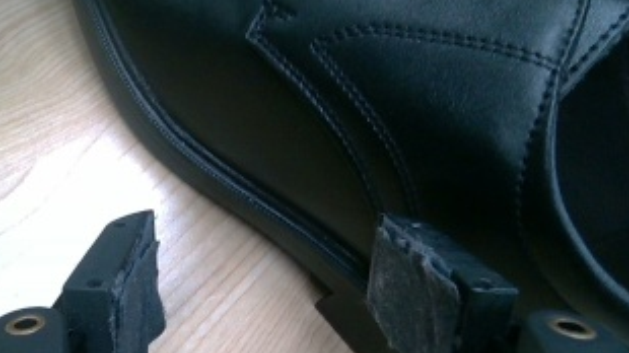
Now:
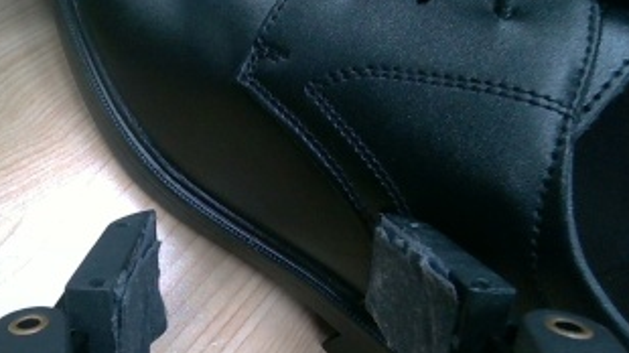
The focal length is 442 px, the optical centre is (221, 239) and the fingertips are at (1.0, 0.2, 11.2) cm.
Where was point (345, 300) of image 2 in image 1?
[340, 257]
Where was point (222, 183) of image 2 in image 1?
[225, 142]
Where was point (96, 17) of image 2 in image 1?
out of view
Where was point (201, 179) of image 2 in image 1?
[206, 137]
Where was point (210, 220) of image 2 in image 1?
[212, 178]
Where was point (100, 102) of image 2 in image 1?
[109, 61]
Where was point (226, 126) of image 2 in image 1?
[232, 85]
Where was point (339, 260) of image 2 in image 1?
[337, 217]
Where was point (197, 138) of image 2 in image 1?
[203, 97]
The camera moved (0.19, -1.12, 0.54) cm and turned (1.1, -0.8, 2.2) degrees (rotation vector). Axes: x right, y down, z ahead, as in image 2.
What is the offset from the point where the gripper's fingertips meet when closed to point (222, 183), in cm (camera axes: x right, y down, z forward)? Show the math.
In image 1: (225, 142)
Lens distortion: small
Corrected for the turn = (225, 142) rotated by (-1.1, 0.8, -2.2) degrees = (228, 151)
Parallax in y = 151 - 183 = -32 px
Pixels from centre = 151 - 239 = -88 px
Depth = (focal length * move down - pixels from centre * move ahead) / parallax = (442 * (-1.12) - (-88) * 0.54) / (-32) = (-495.04 - (-47.52)) / (-32) = -447.52 / (-32) = 14.0 cm
Right of the camera = (x - centre x) * depth / focal length = (222 - 221) * 14.0 / 442 = 0.0 cm
Down from the camera = (y - centre y) * depth / focal length = (183 - 239) * 14.0 / 442 = -1.8 cm
From the fingertips = (right, down, depth) - fingertips = (0.0, -1.8, 14.0) - (1.0, 0.2, 11.2) = (-1.0, -2.0, 2.8) cm
Would the fingertips close on that exact spot? no
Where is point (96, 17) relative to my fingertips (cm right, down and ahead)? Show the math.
In image 1: out of view, so can't triangulate
Depth ≈ 14.3 cm
Right of the camera = (x - centre x) * depth / focal length = (96 - 221) * 14.3 / 442 = -4.0 cm
Down from the camera = (y - centre y) * depth / focal length = (17 - 239) * 14.3 / 442 = -7.2 cm
From the fingertips = (right, down, depth) - fingertips = (-4.0, -7.2, 14.3) - (1.0, 0.2, 11.2) = (-5.0, -7.4, 3.1) cm
Would the fingertips close on that exact spot? no
